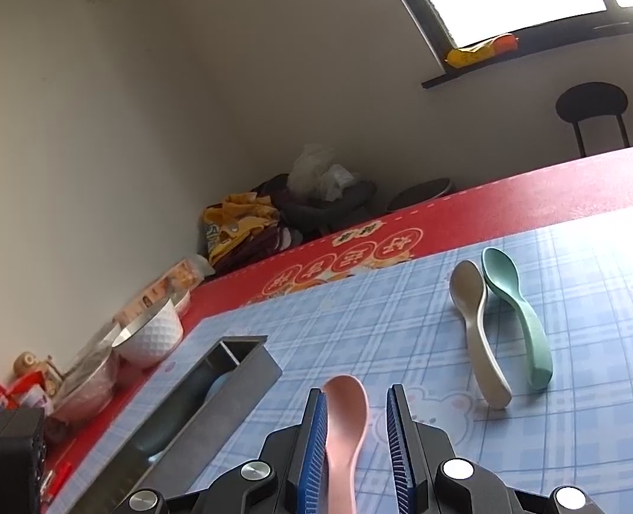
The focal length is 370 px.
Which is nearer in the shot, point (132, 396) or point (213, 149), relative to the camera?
point (132, 396)

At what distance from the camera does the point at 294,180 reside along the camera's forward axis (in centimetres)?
127.0

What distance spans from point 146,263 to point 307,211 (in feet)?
1.743

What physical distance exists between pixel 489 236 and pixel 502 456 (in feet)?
0.887

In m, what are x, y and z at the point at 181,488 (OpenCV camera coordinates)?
(-0.118, 0.184, 0.244)

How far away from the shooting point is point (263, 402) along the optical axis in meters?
0.312

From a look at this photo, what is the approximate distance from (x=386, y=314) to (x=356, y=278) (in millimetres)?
120

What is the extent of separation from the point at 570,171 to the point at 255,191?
38.79 inches

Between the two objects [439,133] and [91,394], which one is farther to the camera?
[439,133]

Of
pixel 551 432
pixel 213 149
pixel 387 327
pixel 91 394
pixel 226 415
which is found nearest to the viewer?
pixel 551 432

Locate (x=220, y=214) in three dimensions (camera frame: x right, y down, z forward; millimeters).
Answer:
(-329, -151, 1232)

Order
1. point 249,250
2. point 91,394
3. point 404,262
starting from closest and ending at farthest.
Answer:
1. point 404,262
2. point 91,394
3. point 249,250

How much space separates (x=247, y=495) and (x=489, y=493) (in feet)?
0.169

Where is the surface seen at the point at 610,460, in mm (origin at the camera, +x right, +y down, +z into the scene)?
(133, 87, 106)

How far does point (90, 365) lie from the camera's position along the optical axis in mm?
559

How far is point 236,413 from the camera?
11.70 inches

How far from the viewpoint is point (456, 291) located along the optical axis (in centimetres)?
28.7

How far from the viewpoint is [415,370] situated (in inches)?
9.67

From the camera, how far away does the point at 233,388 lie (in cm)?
29.8

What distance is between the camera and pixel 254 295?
24.53 inches

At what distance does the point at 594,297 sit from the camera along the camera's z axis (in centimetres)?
20.2

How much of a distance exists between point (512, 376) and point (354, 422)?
10.4 cm

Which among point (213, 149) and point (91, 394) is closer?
point (91, 394)
